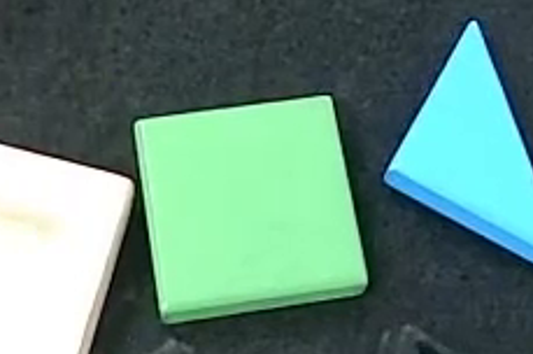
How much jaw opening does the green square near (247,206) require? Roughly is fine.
4 centimetres

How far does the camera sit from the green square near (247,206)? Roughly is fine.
18 centimetres

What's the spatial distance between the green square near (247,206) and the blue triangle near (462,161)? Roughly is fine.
4 centimetres

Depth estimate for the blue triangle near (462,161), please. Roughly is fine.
19 centimetres

